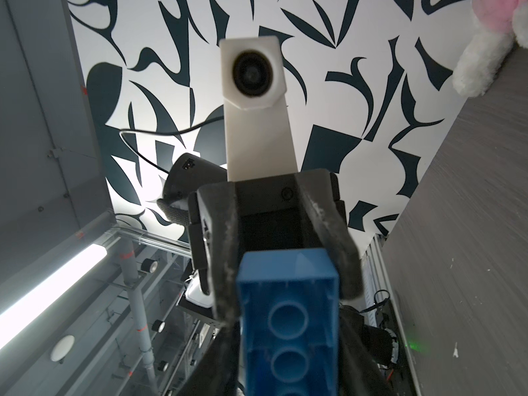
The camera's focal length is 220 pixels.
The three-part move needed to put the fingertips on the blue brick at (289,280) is 0.007 m to the left, 0.030 m up and 0.005 m back.
